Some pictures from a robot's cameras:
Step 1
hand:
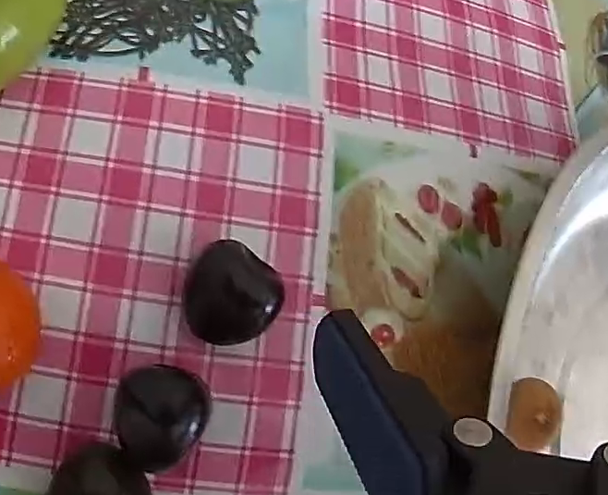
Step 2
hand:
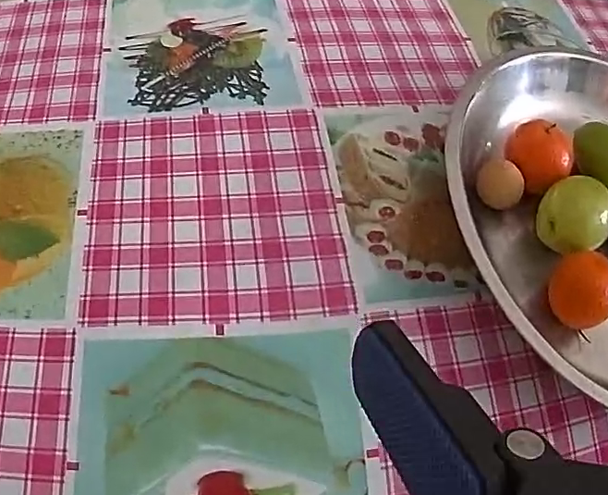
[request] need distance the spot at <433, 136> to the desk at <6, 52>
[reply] 27.4 cm
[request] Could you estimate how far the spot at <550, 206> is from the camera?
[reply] 26.7 cm
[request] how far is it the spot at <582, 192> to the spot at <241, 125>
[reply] 18.8 cm
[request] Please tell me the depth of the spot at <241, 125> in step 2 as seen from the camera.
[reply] 30.4 cm
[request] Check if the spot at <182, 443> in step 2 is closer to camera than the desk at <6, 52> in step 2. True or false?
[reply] true
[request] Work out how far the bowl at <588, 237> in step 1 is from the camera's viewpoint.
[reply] 21.8 cm
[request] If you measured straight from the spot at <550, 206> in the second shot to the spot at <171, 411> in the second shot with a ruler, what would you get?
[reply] 20.0 cm
